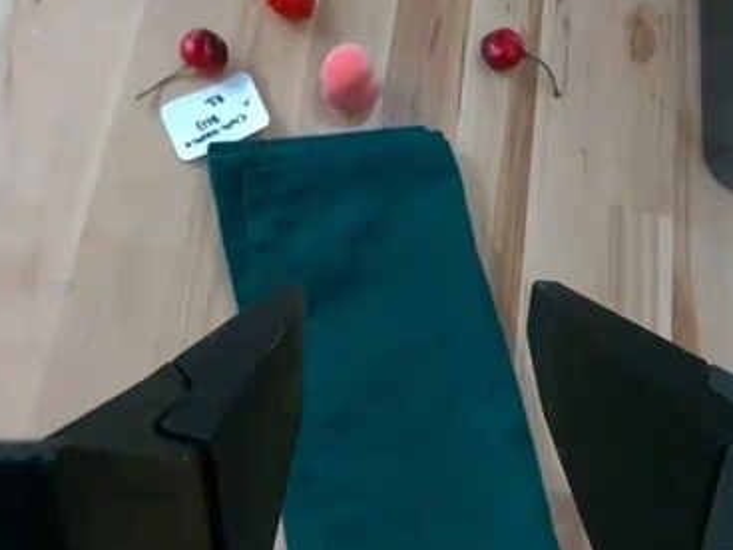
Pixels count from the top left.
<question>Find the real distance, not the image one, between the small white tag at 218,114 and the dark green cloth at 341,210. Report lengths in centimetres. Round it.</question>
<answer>My estimate is 8 centimetres.</answer>
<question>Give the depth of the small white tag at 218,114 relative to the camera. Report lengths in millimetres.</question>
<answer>Depth: 335 millimetres.</answer>
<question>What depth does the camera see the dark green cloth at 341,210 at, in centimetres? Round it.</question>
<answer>Estimated at 32 centimetres.</answer>
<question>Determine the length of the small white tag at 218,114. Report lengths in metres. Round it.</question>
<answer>I'd say 0.05 metres.</answer>
